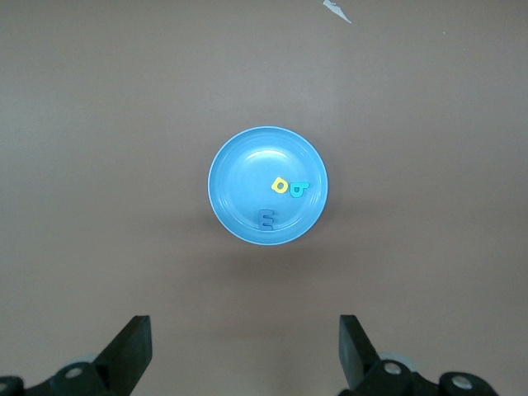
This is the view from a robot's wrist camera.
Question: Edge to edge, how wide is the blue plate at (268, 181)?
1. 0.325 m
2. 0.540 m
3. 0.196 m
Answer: 3. 0.196 m

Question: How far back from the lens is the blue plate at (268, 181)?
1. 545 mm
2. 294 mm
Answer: 1. 545 mm

